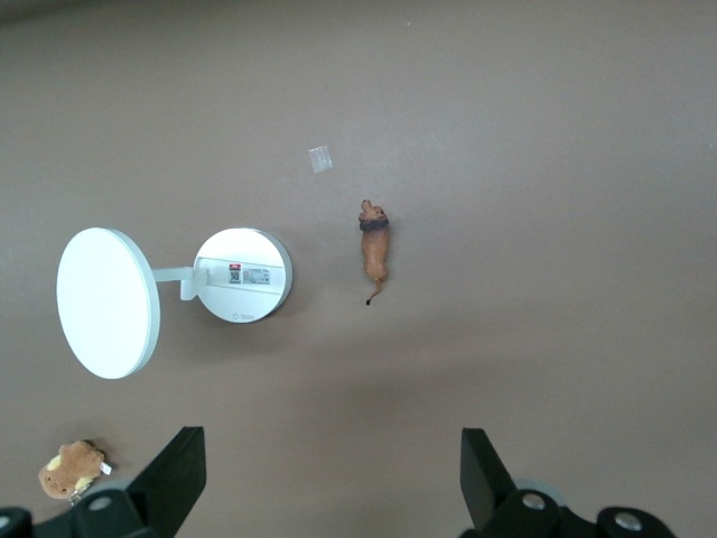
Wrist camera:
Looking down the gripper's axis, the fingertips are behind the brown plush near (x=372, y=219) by 32.2 cm.
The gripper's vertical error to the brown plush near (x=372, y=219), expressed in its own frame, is 9.4 cm up.
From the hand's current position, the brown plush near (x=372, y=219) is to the right.
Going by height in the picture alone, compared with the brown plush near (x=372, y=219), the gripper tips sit lower.
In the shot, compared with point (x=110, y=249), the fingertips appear lower.
